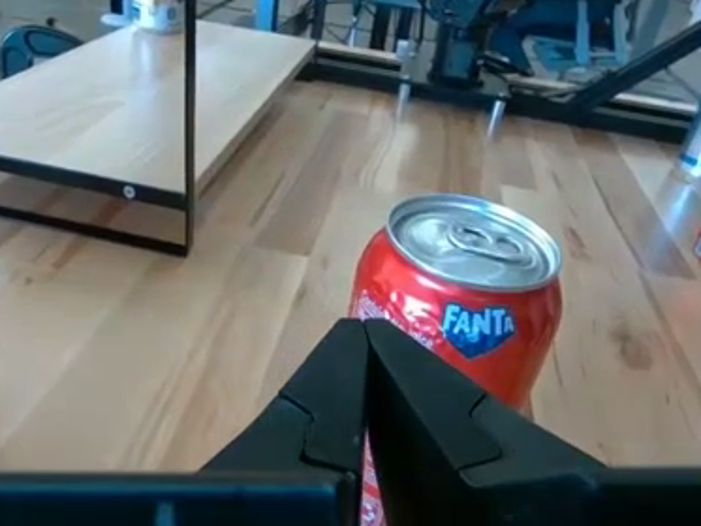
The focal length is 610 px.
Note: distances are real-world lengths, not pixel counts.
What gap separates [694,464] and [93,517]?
1.072 feet

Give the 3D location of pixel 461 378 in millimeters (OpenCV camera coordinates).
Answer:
(14, 15, 81)

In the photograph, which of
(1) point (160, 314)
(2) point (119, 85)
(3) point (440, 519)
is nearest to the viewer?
(3) point (440, 519)

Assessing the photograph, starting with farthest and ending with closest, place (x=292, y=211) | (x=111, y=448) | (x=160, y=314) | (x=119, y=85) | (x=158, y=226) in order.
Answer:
(x=119, y=85), (x=292, y=211), (x=158, y=226), (x=160, y=314), (x=111, y=448)

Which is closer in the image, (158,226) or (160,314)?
(160,314)

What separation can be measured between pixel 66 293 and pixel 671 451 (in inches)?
12.57

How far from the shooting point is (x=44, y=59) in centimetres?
58.4

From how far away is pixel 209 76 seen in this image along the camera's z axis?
1.750ft

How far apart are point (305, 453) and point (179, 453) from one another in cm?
21.4

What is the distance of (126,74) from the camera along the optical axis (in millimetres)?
506

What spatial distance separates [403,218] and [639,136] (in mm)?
607

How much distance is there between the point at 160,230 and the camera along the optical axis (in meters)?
0.39

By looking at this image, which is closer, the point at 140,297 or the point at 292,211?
the point at 140,297

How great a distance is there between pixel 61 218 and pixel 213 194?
10.9 cm

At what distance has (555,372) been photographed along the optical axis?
0.34 m

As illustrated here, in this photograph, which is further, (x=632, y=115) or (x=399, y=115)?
(x=632, y=115)

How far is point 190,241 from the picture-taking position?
1.217 ft

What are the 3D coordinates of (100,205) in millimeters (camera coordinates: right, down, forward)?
(-171, -39, 404)

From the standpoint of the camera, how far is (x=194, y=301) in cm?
33.9

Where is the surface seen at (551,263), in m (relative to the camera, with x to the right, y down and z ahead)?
(0.060, 0.000, 0.188)

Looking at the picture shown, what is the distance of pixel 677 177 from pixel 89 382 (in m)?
0.57

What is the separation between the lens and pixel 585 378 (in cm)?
33.8

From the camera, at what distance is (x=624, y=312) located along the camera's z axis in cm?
39.7
